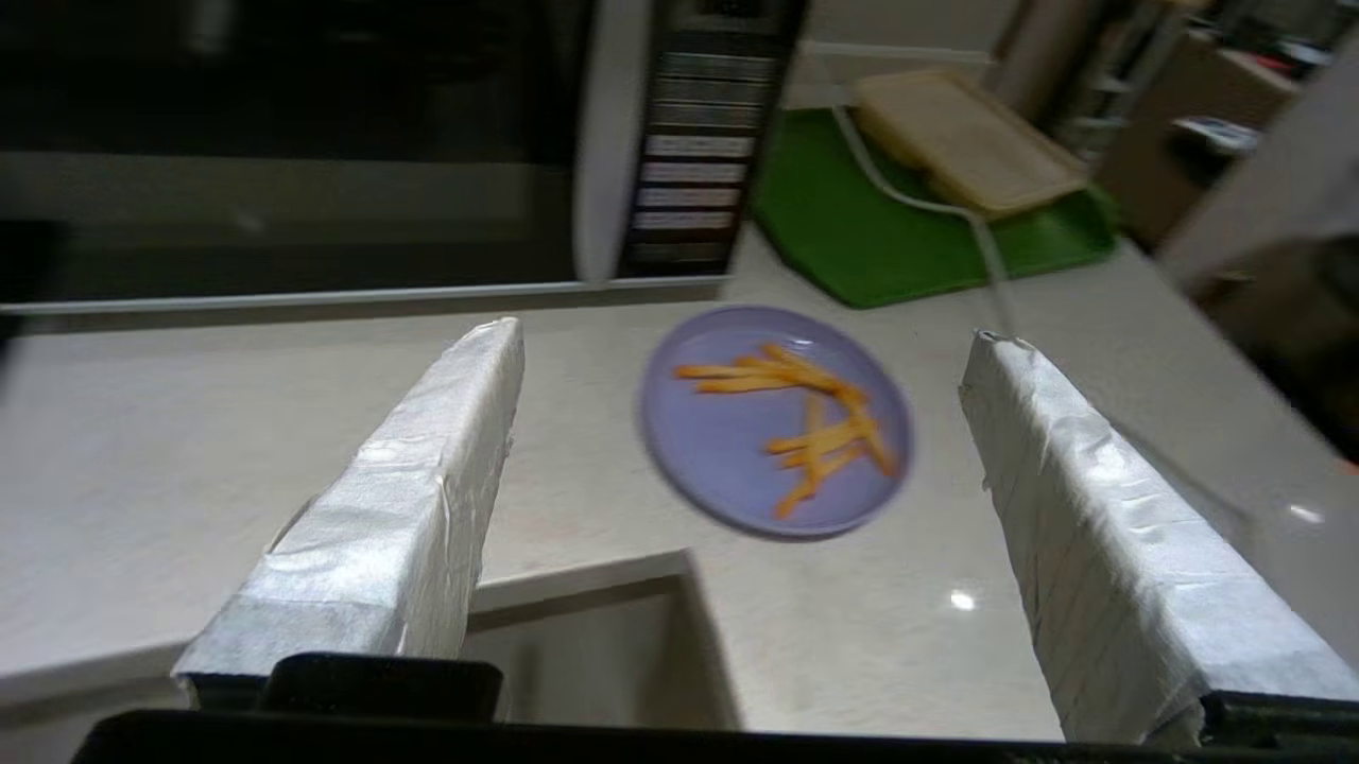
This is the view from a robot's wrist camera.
will need to grip the plate, how wide is it
(Unit: centimetres) No need to be exact. Return JSON.
Answer:
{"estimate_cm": 19}
The green tray located at (884, 253) is how far from the plate located at (709, 431) in centimetres? No need to be exact. Return JSON.
Answer:
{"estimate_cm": 27}
How far back from the lens is the green tray in centimetres? No need to be exact. Return JSON.
Answer:
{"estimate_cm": 61}
